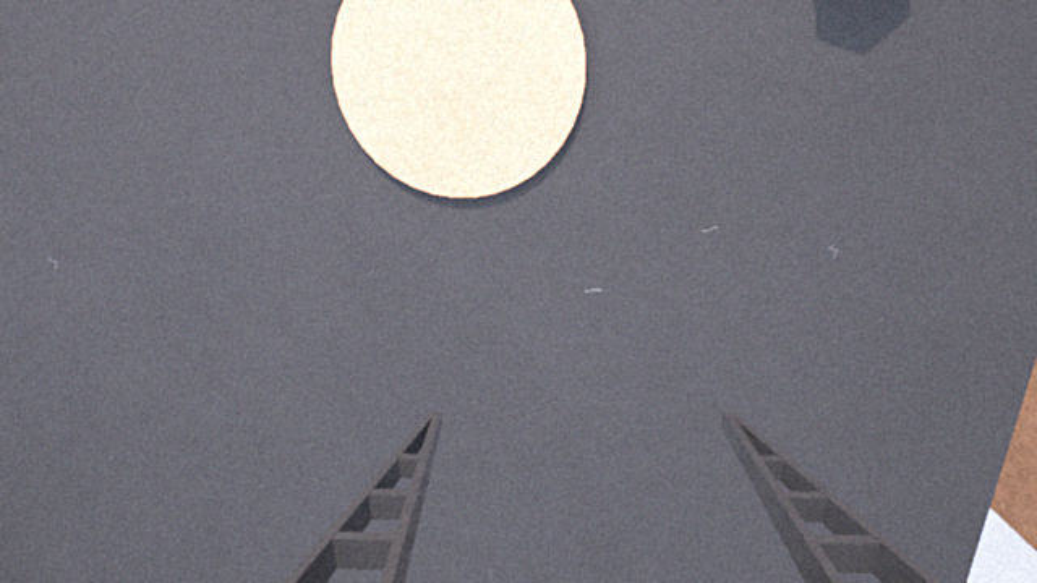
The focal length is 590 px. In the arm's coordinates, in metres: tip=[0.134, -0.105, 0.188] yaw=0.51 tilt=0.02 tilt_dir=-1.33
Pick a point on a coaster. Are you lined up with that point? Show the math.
Coaster: pixel (459, 88)
Spot straight below the gripper: (561, 278)
Offset right in the image ≈ -0.040 m
Offset up in the image ≈ 0.076 m
Image right, in the arm's axes = (cos(yaw), sin(yaw)) = (cos(0.51), sin(0.51)) = (0.873, 0.488)
Image up, in the arm's axes = (-sin(yaw), cos(yaw)) = (-0.488, 0.873)
Move = offset right × image right + offset up × image up = -0.040 × (0.873, 0.488) + 0.076 × (-0.488, 0.873) = (-0.072, 0.047) m
Goal = tip + move = (0.134, -0.105) + (-0.072, 0.047) = (0.062, -0.058) m
Length of the move = √((-0.072)² + 0.047²) = 0.086 m
Lined up (within 0.02 m)? 0.086 ≥ 0.02, so no
